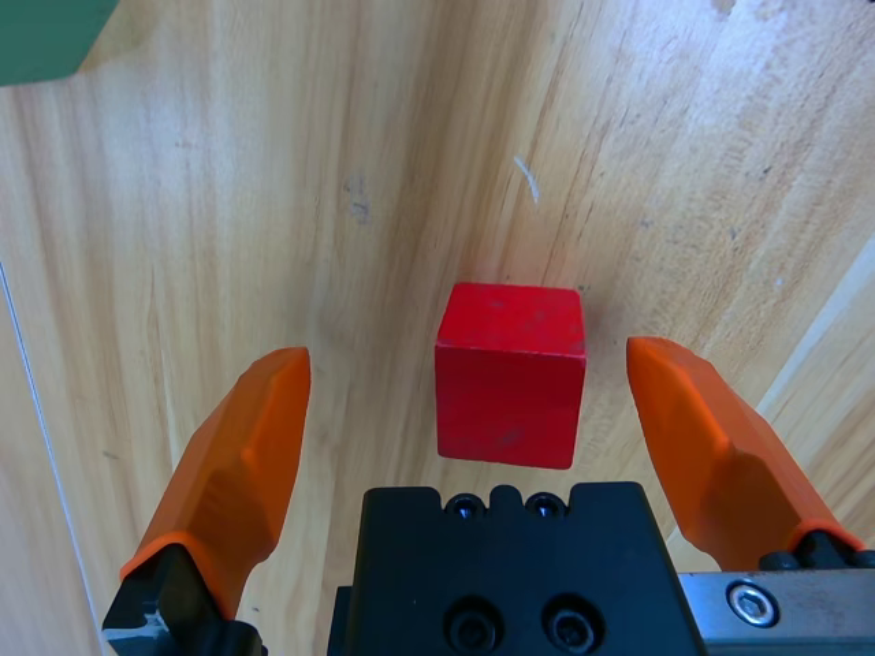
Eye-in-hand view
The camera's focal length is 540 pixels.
If I'm looking through this camera, how far away is the red cube at column 512, row 345? A rough figure will do. Tell me briefly.
Somewhere near 141mm.
I'm wondering whether the red cube at column 512, row 345 is less wide than 53mm. (Y/N)
Y
The teal-green cube at column 47, row 34 is how far from the camera? A rough figure will do. Tell me briefly.
Depth: 140mm.
